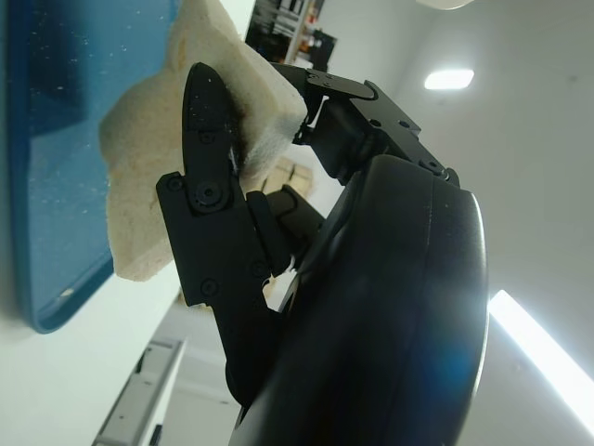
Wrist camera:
Question: In three-dimensional space, how far apart are pixel (277,32) and pixel (104,369)?
Answer: It comes to 416.5 centimetres.

Question: Pixel (277,32) — depth?
Answer: Roughly 360.9 centimetres from the viewpoint.

Question: I need to know which of pixel (238,98) and pixel (26,430) is farther from the camera.
Answer: Pixel (26,430), by depth.

Question: what is the distance from camera to pixel (104,369) minus the distance to pixel (128,36)
Answer: By about 18.0 centimetres.

Question: Which has more distance from the camera: pixel (122,44) or pixel (364,124)?
Answer: My answer is pixel (122,44).

Question: What is the true 3D distance from pixel (122,44) to pixel (26,430)?
Answer: About 30.0 centimetres, straight-line.

Question: Find the real distance, not the image one, between pixel (364,124) and pixel (238,98).
Answer: Best guess: 4.4 centimetres.

